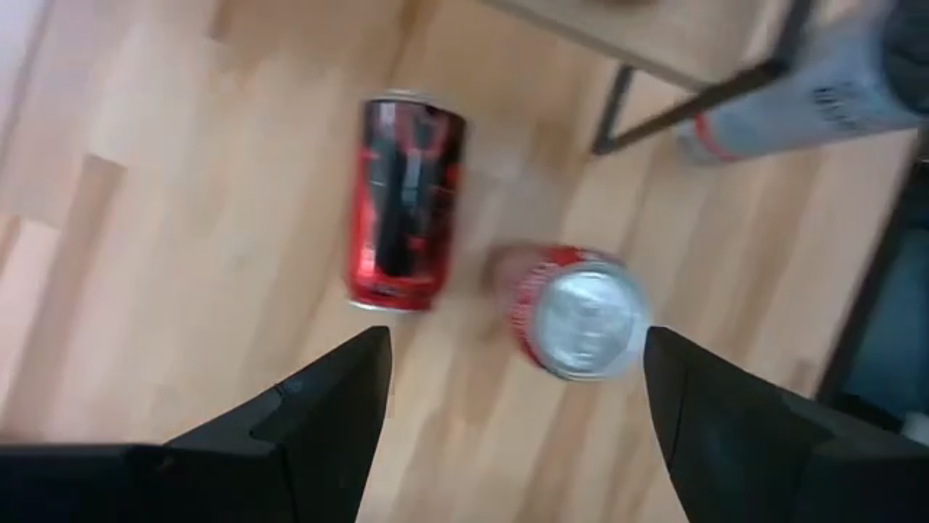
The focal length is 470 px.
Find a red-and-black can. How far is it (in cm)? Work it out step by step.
Pixel: (414, 132)
Opposite edges: (353, 196), (454, 207)
Apparent span = √((454 - 353)² + (207 - 196)²) = 102 px
True span ≈ 5.6 cm
Distance from the camera = focal length · true span / apparent span = 470 · 5.6 / 102 = 25.8 cm
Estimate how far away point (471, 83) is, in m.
0.309
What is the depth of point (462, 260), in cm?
31.8
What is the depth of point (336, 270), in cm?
31.1
